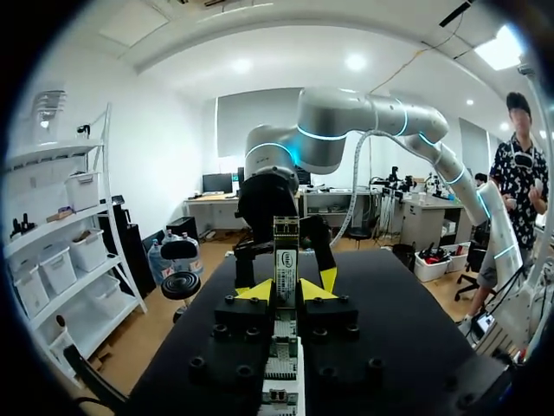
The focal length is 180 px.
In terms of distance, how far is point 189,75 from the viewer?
1823 millimetres

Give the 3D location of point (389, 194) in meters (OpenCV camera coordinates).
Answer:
(1.422, -0.235, 2.186)

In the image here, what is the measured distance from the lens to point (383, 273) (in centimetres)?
52.2

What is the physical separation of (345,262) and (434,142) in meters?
0.516

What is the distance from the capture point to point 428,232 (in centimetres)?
153.1

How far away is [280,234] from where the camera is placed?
97mm

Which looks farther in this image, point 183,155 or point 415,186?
point 183,155

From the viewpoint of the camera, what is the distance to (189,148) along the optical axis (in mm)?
2681

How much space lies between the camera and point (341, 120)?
274 millimetres

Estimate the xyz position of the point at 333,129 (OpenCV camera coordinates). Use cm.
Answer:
(8.3, -14.2, 28.4)

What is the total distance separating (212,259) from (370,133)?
7.829 feet

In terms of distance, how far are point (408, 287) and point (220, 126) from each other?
3.511 meters

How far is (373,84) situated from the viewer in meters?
2.259

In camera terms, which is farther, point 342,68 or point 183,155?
point 183,155

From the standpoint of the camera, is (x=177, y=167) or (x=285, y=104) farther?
(x=285, y=104)

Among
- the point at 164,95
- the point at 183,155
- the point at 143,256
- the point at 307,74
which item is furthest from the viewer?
the point at 183,155

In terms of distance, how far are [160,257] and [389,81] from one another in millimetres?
3999

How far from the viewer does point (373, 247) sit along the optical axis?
2.329 metres

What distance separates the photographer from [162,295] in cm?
139.7

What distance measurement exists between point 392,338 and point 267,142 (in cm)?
48.7

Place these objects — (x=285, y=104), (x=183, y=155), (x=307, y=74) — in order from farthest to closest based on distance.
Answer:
(x=285, y=104) → (x=183, y=155) → (x=307, y=74)

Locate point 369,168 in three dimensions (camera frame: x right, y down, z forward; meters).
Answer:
(1.423, -0.736, 2.810)

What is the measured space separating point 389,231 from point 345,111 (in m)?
2.833
